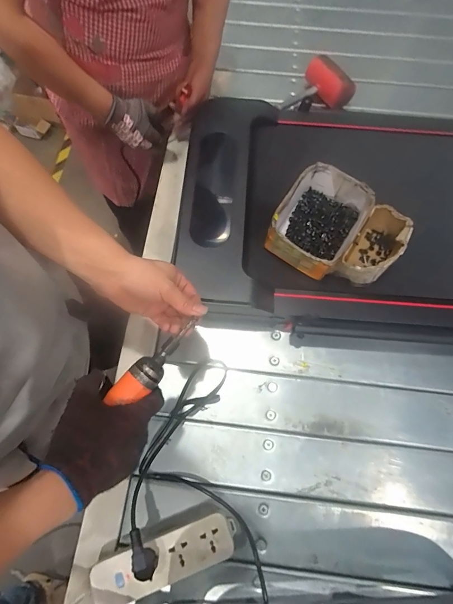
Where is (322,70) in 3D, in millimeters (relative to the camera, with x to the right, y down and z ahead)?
(245, -588, 848)

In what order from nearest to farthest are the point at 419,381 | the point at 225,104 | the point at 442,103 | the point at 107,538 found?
the point at 107,538
the point at 419,381
the point at 225,104
the point at 442,103

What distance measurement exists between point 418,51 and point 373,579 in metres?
1.351

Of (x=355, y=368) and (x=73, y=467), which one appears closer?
(x=73, y=467)

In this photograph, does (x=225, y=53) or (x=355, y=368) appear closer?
(x=355, y=368)

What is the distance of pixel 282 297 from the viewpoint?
23.74 inches

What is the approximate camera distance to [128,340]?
25.40 inches

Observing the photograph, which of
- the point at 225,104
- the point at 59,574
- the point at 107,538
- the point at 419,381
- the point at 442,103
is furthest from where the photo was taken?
the point at 59,574

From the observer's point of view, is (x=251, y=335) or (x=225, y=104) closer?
(x=251, y=335)

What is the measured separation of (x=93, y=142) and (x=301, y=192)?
1.793 feet

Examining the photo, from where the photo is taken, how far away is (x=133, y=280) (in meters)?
0.413

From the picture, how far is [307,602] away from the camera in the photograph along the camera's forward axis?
0.513 metres

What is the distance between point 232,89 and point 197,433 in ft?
3.107

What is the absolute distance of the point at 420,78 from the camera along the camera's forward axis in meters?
1.009

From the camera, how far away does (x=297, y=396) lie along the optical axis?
24.53 inches

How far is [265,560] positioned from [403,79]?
1.283 m

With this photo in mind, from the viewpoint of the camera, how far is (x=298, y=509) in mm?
562

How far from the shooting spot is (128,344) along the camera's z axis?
0.644 meters

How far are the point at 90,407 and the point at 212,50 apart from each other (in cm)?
81.6

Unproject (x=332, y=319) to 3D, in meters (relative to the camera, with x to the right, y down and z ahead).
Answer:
(0.190, 0.031, 0.596)

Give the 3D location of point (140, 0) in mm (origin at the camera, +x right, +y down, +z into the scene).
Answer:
(-154, -539, 596)

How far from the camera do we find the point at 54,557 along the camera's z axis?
1.194 metres

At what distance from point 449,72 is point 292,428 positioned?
111.1cm
